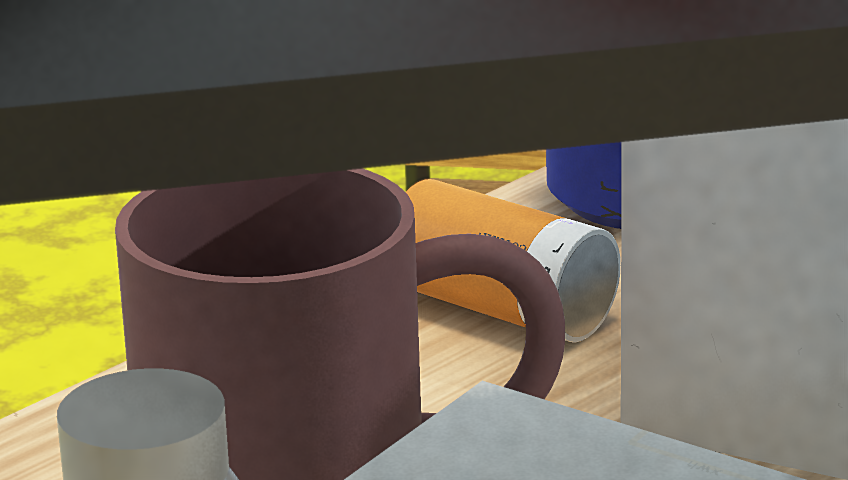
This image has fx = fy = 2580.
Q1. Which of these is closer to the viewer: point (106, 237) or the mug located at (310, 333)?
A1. the mug located at (310, 333)

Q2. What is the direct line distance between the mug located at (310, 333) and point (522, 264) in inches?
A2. around 2.5 inches

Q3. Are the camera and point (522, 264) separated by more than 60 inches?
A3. no

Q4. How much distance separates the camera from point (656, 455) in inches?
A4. around 20.0 inches

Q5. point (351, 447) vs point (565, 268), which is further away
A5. point (565, 268)

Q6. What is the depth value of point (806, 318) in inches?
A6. around 25.3 inches

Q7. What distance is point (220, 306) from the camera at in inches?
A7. around 23.0 inches

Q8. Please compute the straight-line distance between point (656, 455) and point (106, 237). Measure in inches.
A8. around 75.2 inches

